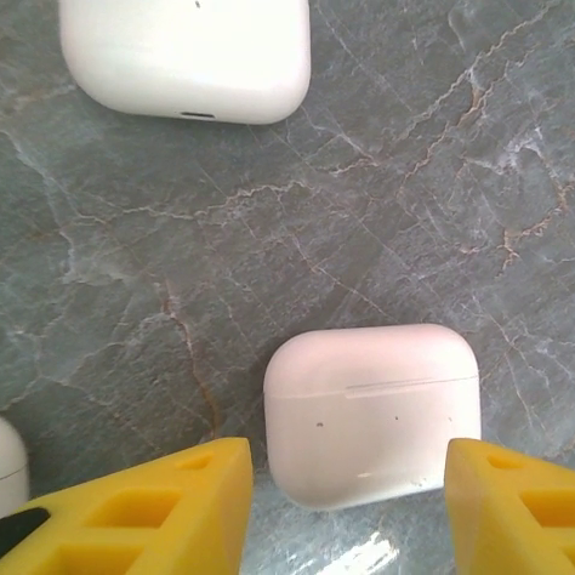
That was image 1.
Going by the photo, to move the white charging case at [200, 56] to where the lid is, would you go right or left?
right
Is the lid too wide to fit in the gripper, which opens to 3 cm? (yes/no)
No
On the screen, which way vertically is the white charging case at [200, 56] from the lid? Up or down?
up
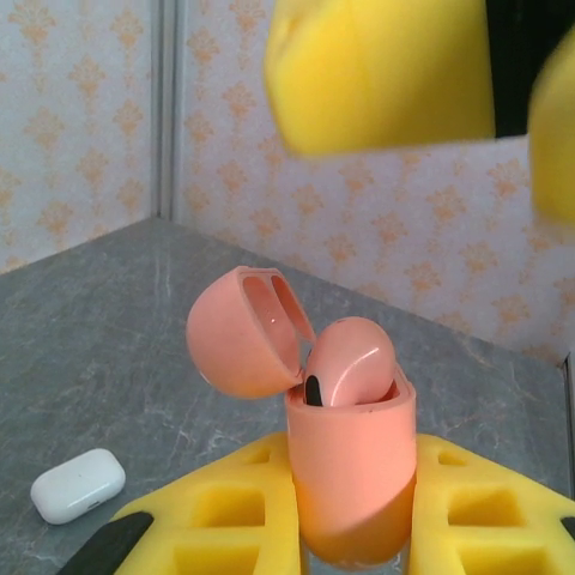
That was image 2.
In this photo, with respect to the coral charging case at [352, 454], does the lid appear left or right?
left
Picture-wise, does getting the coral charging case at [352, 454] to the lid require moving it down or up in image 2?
up
